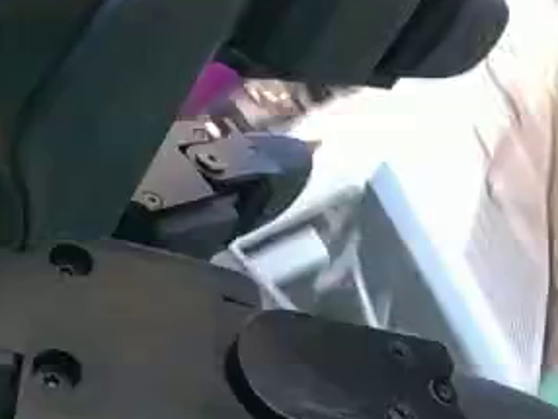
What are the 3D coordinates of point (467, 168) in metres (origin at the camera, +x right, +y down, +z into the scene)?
(0.425, -0.089, 1.797)

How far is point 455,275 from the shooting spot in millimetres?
1442

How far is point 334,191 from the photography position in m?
1.35

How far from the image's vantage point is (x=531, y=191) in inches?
86.97

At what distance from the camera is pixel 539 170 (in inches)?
94.69

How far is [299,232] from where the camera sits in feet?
4.54

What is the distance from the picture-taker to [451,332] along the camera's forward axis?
1479mm

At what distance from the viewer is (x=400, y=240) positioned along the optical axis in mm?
1394

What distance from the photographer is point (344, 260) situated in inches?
55.16

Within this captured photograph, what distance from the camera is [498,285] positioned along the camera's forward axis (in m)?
1.63

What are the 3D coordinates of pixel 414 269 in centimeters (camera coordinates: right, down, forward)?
(24.7, 11.3, 142.3)
